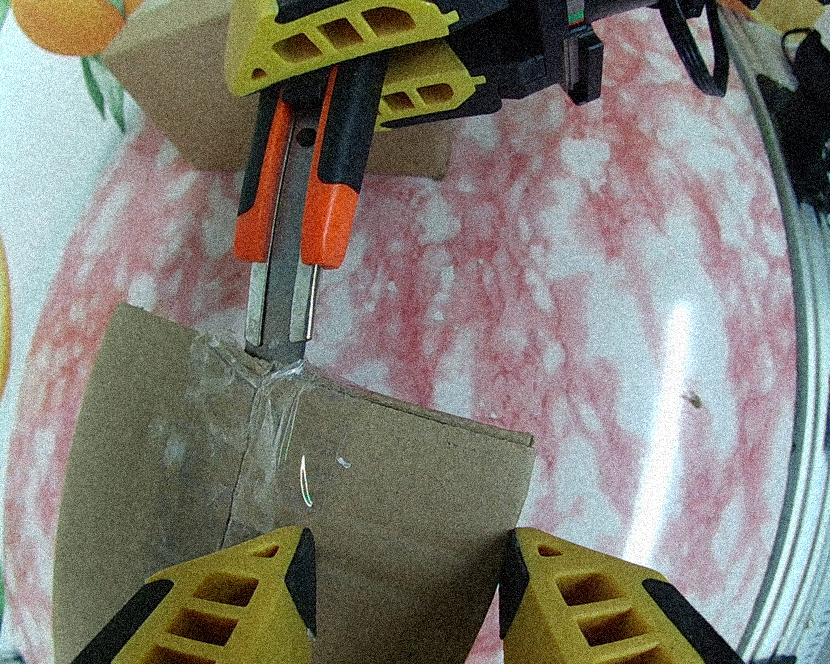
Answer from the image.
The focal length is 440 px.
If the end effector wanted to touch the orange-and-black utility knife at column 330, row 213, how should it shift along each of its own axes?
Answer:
Left 1.1 cm, up 6.1 cm, forward 4.6 cm.
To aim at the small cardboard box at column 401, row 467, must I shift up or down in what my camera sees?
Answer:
Up.
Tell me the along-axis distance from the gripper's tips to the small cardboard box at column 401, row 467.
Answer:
0.7 cm.
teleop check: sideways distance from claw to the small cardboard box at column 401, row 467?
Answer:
Right 0.5 cm.
